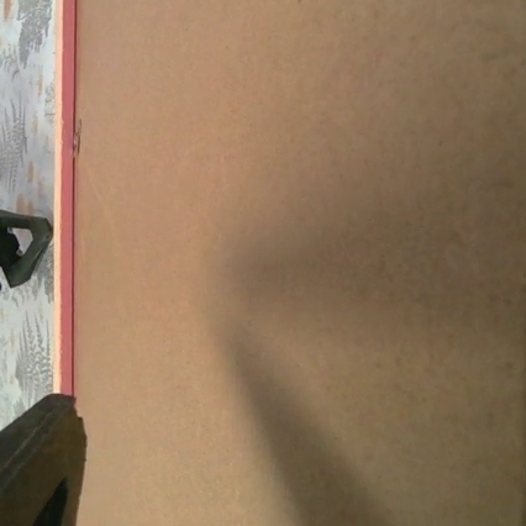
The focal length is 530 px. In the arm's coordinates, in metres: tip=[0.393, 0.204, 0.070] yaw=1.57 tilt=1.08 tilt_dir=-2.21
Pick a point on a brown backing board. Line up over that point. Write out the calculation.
Brown backing board: at (311, 171)
Spot straight below the gripper: (405, 393)
Gap right in the picture ≈ -0.025 m
Gap up in the picture ≈ 0.056 m
Picture right, in the arm's axes = (cos(yaw), sin(yaw)) = (cos(1.57), sin(1.57)) = (0.001, 1.000)
Picture up, in the arm's axes = (-sin(yaw), cos(yaw)) = (-1.000, 0.001)
Move = gap right · picture right + gap up · picture up = -0.025 · (0.001, 1.000) + 0.056 · (-1.000, 0.001) = (-0.056, -0.025) m
New position = tip + move = (0.393, 0.204) + (-0.056, -0.025) = (0.337, 0.179) m
Length of the move = √((-0.056)² + (-0.025)²) = 0.061 m
Lined up to begin with (within 0.02 m)? 0.061 ≥ 0.02, so no
